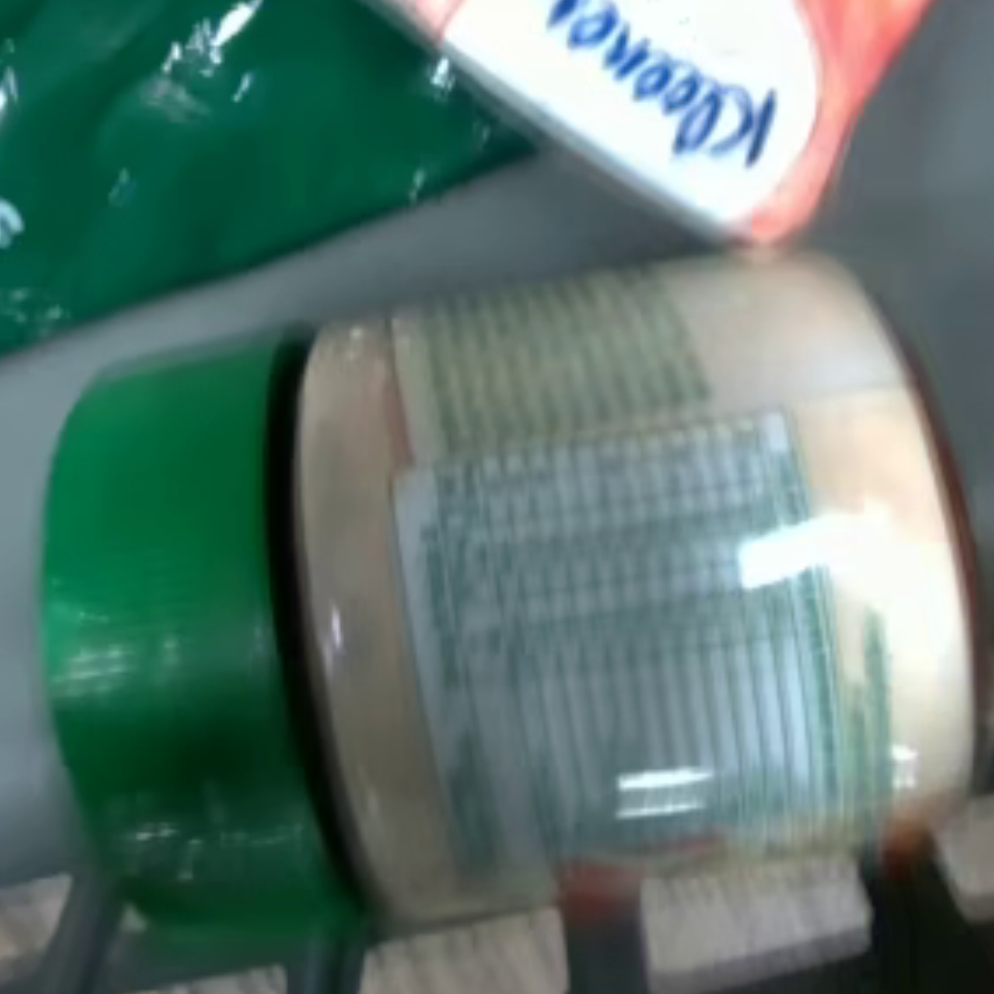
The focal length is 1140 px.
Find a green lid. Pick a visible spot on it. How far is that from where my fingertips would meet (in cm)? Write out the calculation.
Where the fingertips would meet: pixel (522, 793), depth ≈ 9.5 cm
Green lid: pixel (166, 673), depth ≈ 9.7 cm
Ahead = object depth - fingertip depth = 9.7 - 9.5 = 0.2 cm
Right of the fingertips ≈ -3.0 cm
Down from the fingertips ≈ -1.0 cm
Total distance = √(ahead² + right² + down²) = √(0.2² + (-3.0)² + (-1.0)²) = 3.2 cm
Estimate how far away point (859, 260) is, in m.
0.157
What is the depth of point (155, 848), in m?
0.101
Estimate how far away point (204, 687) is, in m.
0.097
